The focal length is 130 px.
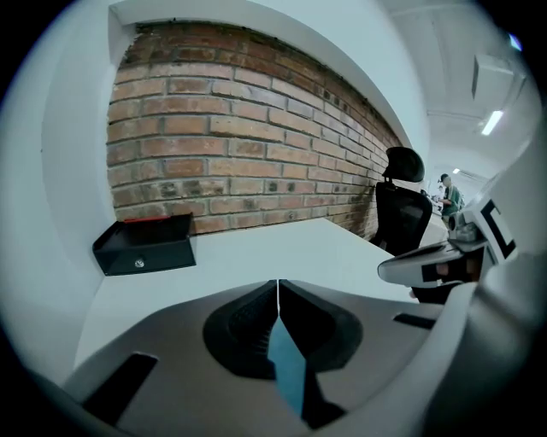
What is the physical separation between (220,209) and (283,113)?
0.377m

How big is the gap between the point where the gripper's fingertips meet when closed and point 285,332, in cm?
11.9

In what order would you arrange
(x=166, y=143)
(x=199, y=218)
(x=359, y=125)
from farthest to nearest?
(x=359, y=125) > (x=199, y=218) > (x=166, y=143)

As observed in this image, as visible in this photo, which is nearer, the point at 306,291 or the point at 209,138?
the point at 306,291

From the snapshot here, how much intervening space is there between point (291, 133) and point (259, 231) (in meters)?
0.363

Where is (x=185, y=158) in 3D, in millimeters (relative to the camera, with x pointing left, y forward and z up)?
(240, 286, 160)

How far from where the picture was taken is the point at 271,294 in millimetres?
94

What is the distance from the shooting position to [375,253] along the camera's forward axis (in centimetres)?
36.0

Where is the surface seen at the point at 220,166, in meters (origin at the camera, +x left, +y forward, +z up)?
(0.158, 0.340, 0.147)

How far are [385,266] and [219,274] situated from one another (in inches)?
11.33

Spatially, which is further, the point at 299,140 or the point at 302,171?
the point at 302,171

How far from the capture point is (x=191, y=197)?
1.086 ft

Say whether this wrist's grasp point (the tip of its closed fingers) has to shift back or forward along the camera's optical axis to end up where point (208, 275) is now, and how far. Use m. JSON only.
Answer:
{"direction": "forward", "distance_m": 0.133}

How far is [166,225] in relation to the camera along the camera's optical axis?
10.66 inches

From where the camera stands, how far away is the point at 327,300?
6.3cm

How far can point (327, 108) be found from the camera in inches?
16.79

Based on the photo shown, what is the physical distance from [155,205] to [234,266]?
0.281 m

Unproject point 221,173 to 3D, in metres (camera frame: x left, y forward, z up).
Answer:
(0.155, 0.350, 0.129)

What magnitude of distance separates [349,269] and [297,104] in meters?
0.553

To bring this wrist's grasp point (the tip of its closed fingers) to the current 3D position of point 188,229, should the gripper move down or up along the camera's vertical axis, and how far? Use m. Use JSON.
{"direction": "up", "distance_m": 0.027}

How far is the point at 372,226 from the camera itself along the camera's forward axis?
3.585ft

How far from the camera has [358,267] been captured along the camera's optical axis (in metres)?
0.301

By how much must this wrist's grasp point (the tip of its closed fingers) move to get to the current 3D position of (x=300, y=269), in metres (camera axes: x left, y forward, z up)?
(-0.051, 0.180, -0.068)

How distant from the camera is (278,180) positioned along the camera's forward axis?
17.57 inches

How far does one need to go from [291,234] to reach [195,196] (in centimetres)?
33.0

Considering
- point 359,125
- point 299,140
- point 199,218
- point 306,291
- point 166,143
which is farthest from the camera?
point 359,125
